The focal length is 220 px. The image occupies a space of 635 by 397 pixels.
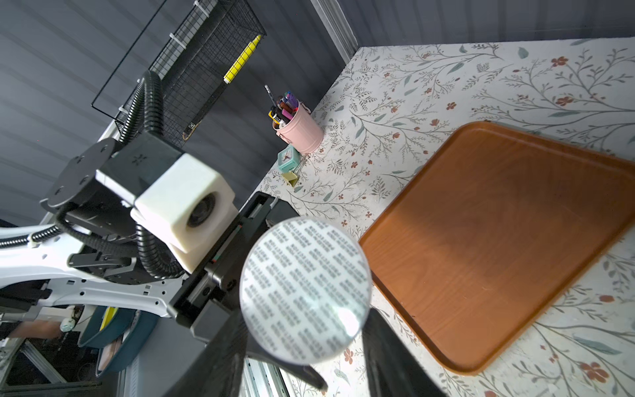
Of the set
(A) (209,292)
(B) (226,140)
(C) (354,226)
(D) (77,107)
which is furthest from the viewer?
(B) (226,140)

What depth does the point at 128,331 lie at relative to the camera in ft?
2.387

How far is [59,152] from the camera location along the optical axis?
511 millimetres

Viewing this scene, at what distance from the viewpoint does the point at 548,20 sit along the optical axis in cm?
35.7

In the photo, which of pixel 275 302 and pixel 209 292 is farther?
pixel 209 292

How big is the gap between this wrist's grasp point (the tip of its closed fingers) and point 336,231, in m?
0.038

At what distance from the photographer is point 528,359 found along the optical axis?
23.9 centimetres

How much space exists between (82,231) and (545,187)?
0.487 m

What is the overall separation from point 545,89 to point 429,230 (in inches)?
10.28

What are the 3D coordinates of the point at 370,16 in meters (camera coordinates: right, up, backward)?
(0.170, 0.451, -0.601)

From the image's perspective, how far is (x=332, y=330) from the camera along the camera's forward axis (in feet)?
0.258

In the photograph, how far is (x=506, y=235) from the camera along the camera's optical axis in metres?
0.291

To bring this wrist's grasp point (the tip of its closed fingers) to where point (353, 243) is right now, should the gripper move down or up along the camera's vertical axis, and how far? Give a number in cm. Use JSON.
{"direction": "up", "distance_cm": 3.1}

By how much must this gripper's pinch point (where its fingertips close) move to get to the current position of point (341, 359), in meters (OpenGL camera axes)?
(0.053, -0.195, -0.261)

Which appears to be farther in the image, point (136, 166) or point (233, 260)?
point (233, 260)

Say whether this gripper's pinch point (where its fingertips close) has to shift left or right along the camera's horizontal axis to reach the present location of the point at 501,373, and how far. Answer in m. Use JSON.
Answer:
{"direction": "right", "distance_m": 0.215}

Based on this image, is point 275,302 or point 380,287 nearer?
point 275,302

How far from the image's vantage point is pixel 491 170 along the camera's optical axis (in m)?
0.333

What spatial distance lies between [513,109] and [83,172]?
53.0 centimetres

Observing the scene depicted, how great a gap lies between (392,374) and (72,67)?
2.364ft

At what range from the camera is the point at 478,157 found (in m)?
0.350

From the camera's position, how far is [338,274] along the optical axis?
8.8cm

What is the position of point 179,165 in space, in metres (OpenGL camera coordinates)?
(-0.054, 0.012, -0.093)

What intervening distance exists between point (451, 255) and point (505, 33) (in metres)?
0.406

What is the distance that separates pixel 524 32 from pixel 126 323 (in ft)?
4.017

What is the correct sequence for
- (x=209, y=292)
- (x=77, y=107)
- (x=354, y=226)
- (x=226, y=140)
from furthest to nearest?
(x=226, y=140) → (x=77, y=107) → (x=354, y=226) → (x=209, y=292)

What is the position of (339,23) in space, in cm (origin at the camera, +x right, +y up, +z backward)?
(10.0, 49.3, -68.5)
